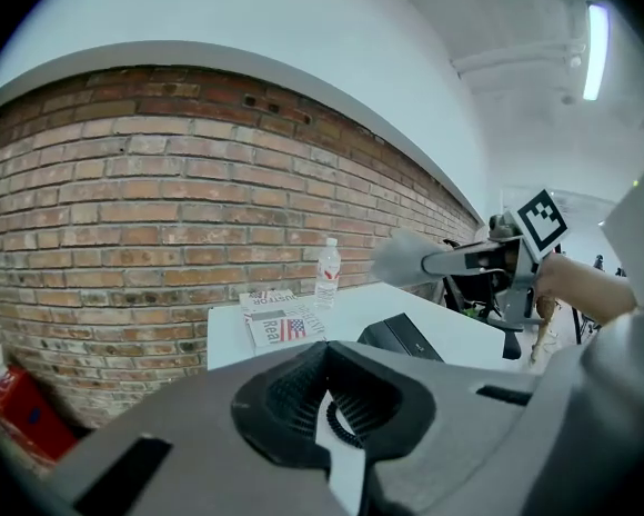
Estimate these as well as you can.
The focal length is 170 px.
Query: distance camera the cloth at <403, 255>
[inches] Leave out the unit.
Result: 9.3
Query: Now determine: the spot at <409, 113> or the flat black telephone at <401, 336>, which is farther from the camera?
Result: spot at <409, 113>
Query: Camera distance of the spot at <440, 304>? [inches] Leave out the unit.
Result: 64.0
